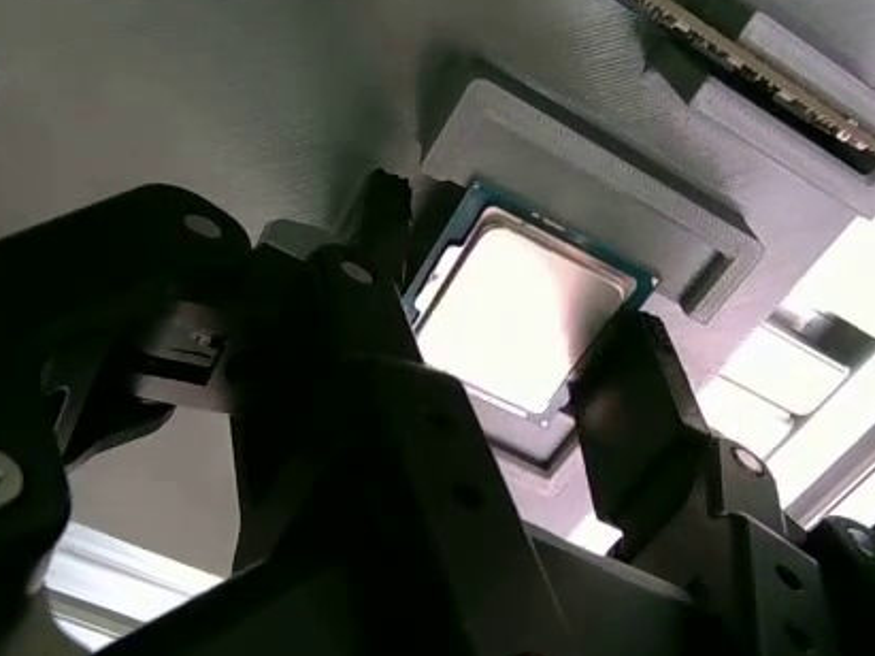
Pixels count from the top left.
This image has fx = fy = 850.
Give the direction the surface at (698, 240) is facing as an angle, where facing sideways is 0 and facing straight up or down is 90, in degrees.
Approx. 84°.
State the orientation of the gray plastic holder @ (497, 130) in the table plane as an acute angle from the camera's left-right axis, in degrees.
Approx. 30°.
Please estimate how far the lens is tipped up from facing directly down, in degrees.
Approx. 32°.
